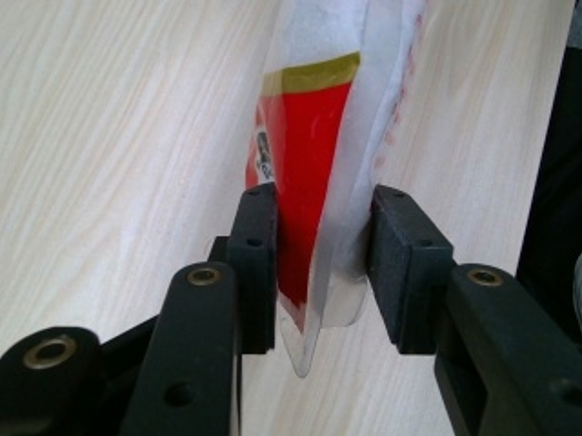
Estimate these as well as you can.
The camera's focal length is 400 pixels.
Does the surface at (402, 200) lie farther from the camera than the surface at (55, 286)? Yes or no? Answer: no
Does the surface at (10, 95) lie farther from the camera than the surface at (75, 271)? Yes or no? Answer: yes
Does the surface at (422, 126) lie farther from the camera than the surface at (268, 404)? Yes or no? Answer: yes
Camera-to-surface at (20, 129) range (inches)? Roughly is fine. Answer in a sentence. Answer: The surface at (20, 129) has a depth from the camera of 11 inches.
